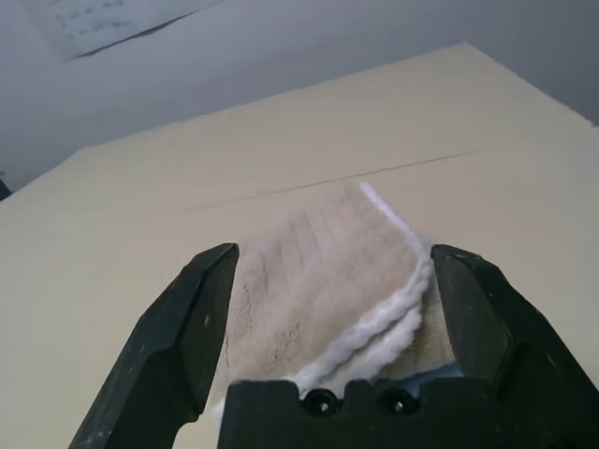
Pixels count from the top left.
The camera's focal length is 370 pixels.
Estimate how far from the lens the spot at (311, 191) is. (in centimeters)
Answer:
About 50.7cm
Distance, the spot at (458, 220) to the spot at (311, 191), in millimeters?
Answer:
About 199mm
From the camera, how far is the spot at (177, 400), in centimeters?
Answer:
About 8.3cm
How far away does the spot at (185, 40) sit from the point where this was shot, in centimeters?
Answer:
About 106.3cm
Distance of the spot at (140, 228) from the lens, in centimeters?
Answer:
About 54.2cm
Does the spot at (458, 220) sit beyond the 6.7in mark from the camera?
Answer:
Yes
